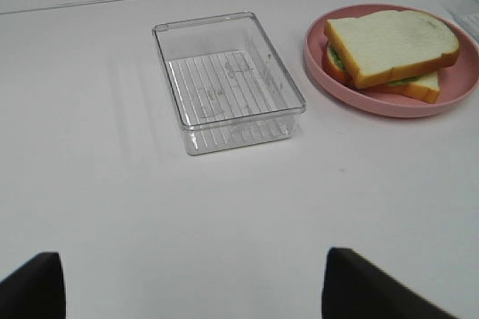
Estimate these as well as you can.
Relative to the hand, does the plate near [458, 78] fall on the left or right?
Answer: right
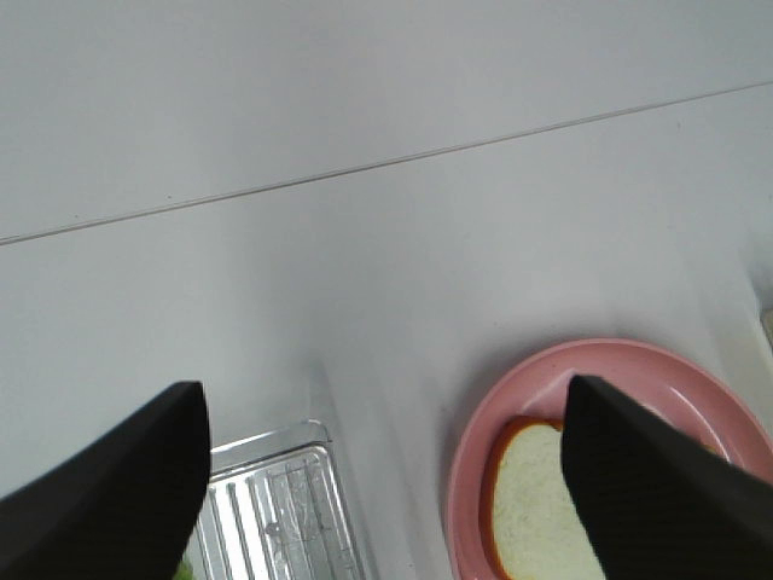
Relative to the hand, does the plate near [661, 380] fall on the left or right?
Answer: right
